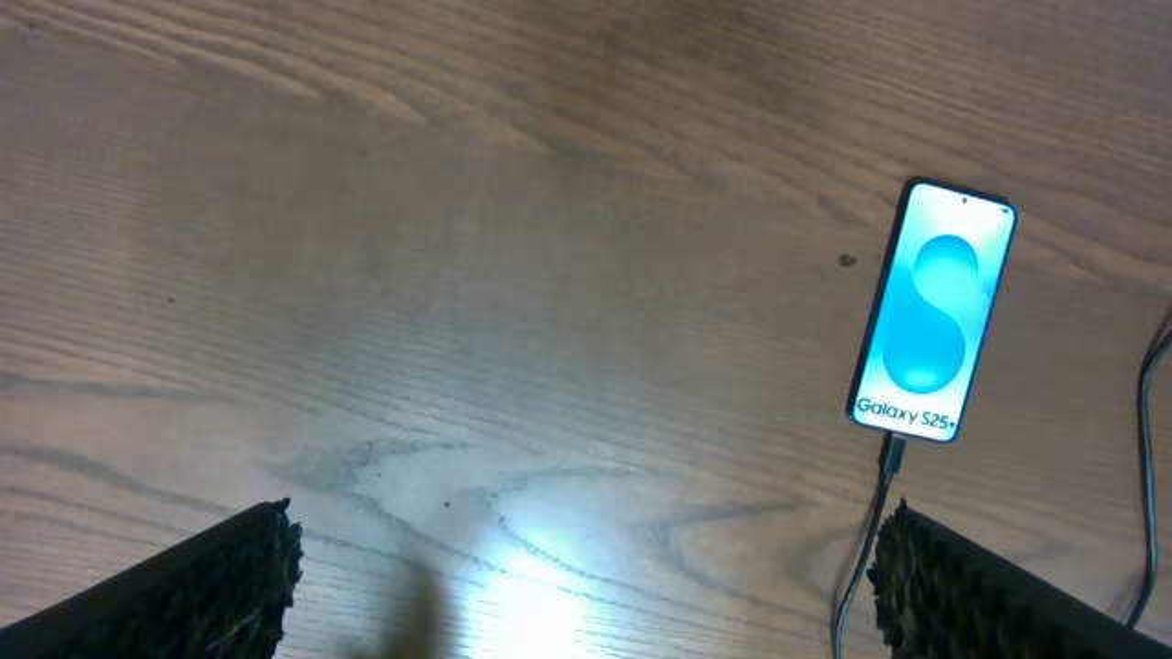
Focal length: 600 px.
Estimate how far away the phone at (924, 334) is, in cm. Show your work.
True span ≈ 16.0 cm
Endpoints: (899, 432), (964, 188)
Span in the image = √((964 − 899)² + (432 − 188)²) = 253 px
Distance from the camera = focal length × true span / span in the image = 600 × 16.0 / 253 = 37.9 cm
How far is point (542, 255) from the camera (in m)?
0.359
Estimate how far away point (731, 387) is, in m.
0.377
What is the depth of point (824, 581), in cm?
39.5
